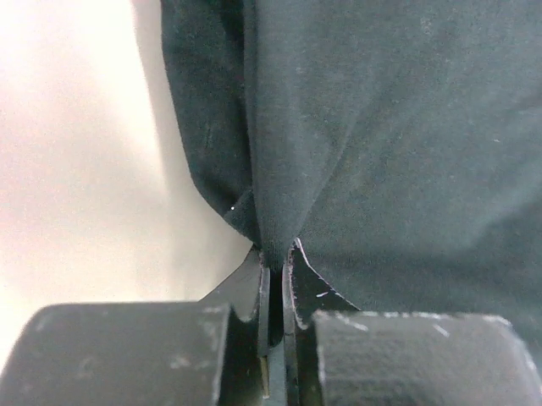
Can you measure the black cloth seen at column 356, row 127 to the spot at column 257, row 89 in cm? 5.1cm.
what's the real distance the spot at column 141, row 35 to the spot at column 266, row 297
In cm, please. 10.6cm.
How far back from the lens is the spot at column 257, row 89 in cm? 13.3cm.
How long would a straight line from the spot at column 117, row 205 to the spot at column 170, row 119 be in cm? 4.1cm.
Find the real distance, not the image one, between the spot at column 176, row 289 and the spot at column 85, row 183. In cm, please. 5.9cm.
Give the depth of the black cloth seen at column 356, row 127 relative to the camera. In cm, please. 15.4cm.
